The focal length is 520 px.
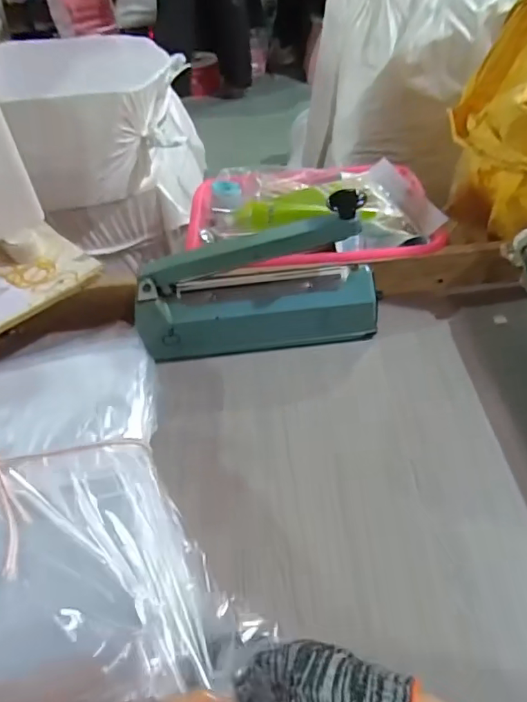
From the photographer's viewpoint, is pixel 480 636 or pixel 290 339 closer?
pixel 480 636

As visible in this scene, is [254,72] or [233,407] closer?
[233,407]

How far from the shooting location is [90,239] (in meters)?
1.016

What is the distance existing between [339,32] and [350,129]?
23.3cm

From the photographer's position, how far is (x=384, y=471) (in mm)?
539

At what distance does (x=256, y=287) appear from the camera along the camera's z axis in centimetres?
64.4

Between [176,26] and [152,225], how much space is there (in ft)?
5.869

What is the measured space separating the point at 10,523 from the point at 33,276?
0.361 metres

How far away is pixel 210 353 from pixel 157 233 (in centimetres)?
43.6

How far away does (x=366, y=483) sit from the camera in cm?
52.8

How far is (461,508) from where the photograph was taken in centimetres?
50.4

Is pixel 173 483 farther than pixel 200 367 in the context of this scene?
No

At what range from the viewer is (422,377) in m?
0.630

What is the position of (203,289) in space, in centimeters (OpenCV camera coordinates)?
(-7.3, -7.6, 63.6)

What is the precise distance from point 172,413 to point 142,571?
211 mm

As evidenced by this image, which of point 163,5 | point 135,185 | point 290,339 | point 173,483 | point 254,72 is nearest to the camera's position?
point 173,483

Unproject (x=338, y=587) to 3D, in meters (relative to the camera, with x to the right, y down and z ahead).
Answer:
(0.067, 0.212, 0.465)

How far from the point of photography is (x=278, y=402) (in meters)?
0.618

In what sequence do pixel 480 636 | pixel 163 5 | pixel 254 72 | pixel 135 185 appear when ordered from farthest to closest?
pixel 254 72 > pixel 163 5 > pixel 135 185 > pixel 480 636

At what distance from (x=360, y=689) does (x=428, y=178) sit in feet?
3.208

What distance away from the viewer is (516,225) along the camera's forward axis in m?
0.736

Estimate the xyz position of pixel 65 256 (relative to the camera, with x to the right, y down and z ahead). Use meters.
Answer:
(-0.277, -0.132, 0.725)

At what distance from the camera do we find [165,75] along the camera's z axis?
984 mm
